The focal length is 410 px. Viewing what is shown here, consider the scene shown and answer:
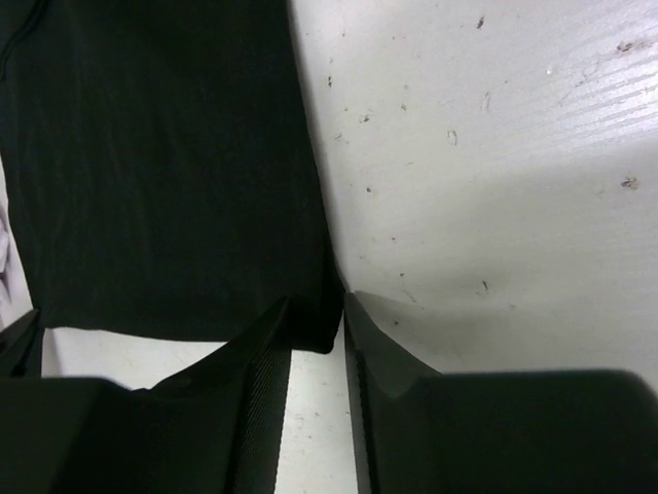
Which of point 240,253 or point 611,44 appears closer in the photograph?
point 611,44

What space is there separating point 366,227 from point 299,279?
0.036 m

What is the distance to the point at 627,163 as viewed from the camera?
92mm

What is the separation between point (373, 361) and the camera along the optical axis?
0.085 metres

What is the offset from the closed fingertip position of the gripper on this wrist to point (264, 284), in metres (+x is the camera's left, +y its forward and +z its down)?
(0.023, 0.026, -0.005)

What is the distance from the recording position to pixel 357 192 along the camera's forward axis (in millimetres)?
141

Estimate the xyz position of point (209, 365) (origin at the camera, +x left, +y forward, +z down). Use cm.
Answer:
(2.6, 8.5, 2.4)

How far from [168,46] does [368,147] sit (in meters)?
0.121

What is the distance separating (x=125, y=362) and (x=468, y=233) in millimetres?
290

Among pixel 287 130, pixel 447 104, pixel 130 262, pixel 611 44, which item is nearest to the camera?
pixel 611 44

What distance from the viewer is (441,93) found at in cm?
11.6

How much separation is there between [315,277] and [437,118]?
72 mm

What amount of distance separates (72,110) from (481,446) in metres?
0.325

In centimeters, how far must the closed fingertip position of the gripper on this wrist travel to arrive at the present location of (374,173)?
5.1

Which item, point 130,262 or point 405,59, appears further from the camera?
point 130,262

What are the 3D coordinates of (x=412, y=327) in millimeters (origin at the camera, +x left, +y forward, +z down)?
(-28, 137, 26)

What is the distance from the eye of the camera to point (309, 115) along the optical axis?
148 millimetres

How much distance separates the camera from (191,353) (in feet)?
0.781

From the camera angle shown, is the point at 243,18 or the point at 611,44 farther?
the point at 243,18

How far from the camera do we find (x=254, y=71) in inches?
6.14

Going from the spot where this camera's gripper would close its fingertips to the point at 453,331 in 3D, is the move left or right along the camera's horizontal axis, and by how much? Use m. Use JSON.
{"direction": "right", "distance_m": 0.044}

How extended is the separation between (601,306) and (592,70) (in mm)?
57

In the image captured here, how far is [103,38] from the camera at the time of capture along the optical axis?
0.224 metres

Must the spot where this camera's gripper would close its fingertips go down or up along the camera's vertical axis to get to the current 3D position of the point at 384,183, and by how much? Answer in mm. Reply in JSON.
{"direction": "up", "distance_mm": 41}

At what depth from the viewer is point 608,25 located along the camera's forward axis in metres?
0.089

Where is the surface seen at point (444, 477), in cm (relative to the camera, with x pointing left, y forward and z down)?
(-0.8, 3.0, 1.7)

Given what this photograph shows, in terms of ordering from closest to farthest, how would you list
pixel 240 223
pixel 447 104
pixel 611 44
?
pixel 611 44 → pixel 447 104 → pixel 240 223
